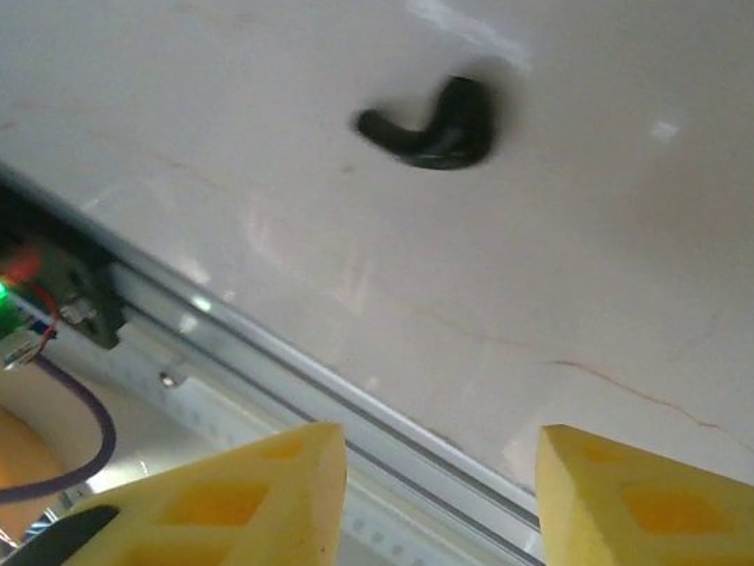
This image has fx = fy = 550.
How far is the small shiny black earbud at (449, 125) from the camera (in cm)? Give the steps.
True span: about 2.2 cm
Endpoints: (387, 150), (493, 109)
Span in the image = sqrt((493 - 387)^2 + (150 - 109)^2) = 114 px
Depth = focal length * true span / span in the image = 550 * 2.2 / 114 = 10.6 cm
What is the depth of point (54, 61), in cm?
15.7
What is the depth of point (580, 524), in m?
0.069
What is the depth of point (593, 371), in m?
0.133
